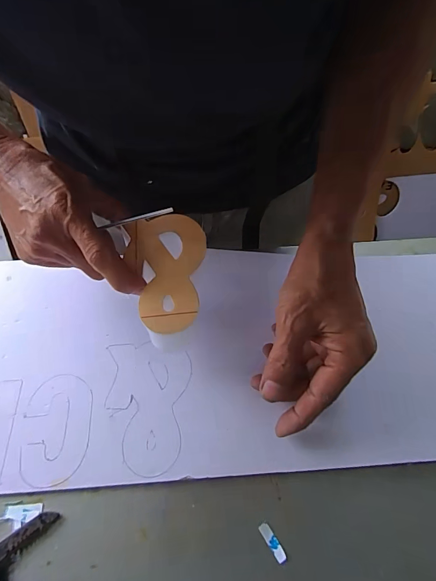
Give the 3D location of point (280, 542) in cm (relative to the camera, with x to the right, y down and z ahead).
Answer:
(4.4, 17.8, 25.2)

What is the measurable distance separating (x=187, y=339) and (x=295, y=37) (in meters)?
0.27

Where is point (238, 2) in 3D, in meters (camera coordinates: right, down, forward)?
(0.017, -0.240, 0.296)

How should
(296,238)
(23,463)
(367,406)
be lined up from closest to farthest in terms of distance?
1. (23,463)
2. (367,406)
3. (296,238)

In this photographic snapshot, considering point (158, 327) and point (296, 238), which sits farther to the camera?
point (296, 238)

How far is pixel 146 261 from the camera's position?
287 millimetres

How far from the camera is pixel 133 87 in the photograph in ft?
1.11

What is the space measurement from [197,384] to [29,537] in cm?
15.9

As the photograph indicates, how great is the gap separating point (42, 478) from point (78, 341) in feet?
0.37

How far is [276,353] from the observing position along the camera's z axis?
0.26 metres

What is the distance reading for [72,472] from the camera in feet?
0.89

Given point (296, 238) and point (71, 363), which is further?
point (296, 238)

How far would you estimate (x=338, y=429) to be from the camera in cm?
29.8

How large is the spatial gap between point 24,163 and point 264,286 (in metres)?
0.24

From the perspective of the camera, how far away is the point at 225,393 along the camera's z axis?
312 mm

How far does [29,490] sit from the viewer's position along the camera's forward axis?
0.27 meters

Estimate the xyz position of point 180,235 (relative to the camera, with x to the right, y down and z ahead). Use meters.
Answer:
(-0.032, -0.047, 0.301)

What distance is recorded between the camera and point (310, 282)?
256 mm

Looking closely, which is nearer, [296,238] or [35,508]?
[35,508]

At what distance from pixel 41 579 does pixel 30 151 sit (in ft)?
1.01

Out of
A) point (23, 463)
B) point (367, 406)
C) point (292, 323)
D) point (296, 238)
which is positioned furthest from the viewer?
point (296, 238)

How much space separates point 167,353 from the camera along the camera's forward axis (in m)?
0.33

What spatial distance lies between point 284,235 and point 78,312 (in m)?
0.32
